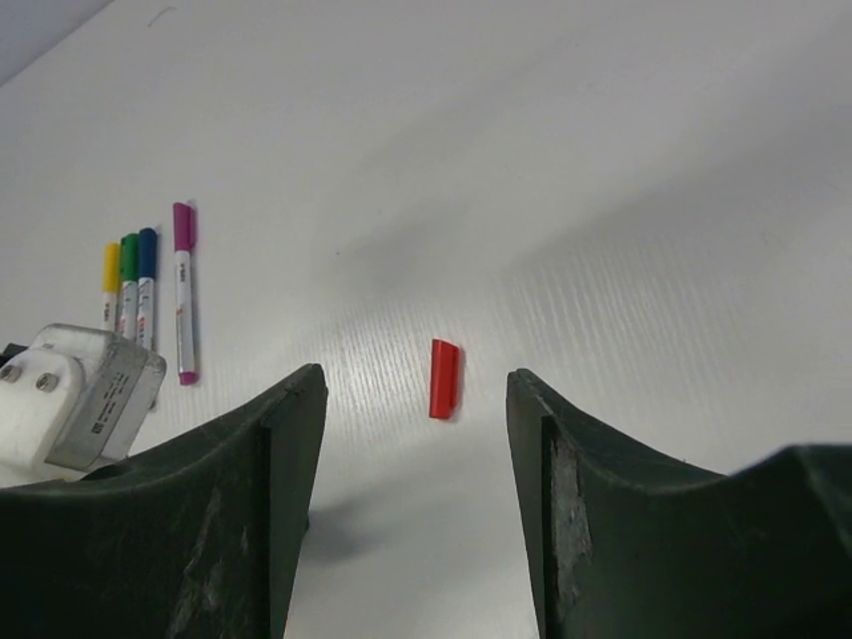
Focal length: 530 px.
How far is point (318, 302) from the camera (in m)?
0.329
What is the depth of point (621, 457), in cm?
8.2
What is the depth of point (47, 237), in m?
0.473
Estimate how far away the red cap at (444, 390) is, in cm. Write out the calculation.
True size ~ 4.0 cm
Endpoints: (443, 418), (446, 341)
Apparent size = sqrt((446 - 443)**2 + (418 - 341)**2) = 77 px
Distance = focal length * true size / apparent size = 530 * 4.0 / 77 = 27.5 cm
